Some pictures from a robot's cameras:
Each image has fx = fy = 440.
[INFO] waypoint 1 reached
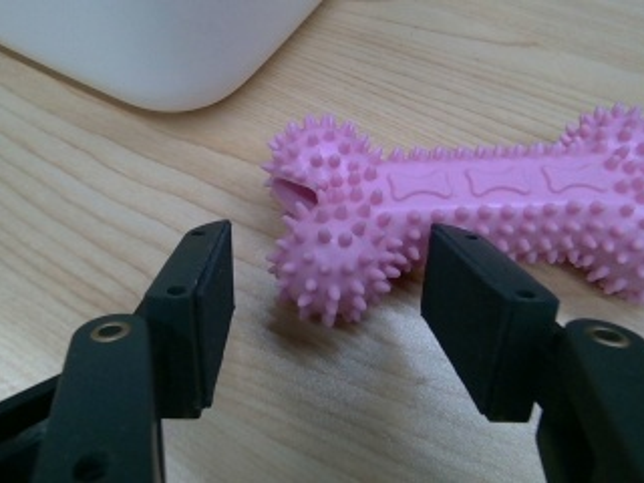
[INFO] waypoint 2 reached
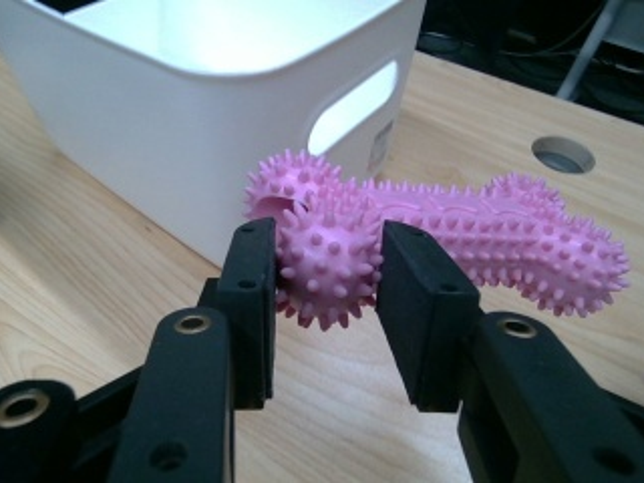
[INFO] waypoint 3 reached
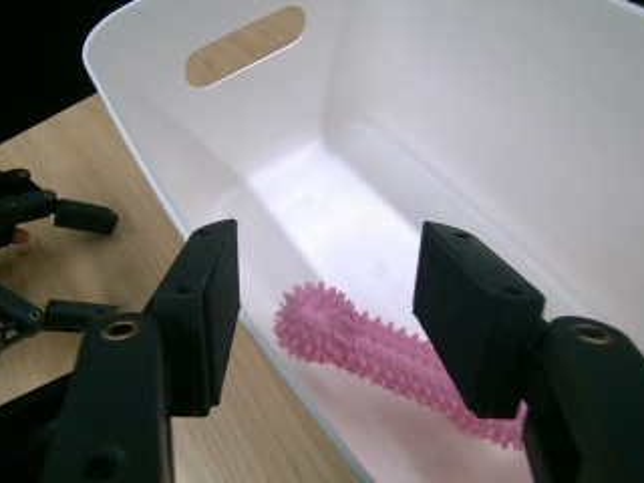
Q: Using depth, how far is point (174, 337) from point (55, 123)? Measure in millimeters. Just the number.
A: 406
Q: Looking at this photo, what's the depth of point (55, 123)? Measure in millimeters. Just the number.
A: 388
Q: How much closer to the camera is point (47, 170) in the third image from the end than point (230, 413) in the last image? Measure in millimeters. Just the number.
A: 104
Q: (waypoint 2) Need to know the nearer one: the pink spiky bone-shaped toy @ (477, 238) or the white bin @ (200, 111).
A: pink spiky bone-shaped toy
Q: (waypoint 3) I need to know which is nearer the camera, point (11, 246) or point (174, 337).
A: point (174, 337)
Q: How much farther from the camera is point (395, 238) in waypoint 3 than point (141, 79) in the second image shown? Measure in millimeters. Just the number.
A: 113
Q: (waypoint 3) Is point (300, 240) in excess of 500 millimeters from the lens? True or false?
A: False.
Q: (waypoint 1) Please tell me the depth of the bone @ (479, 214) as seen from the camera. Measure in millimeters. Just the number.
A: 97
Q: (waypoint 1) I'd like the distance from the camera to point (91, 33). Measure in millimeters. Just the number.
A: 115
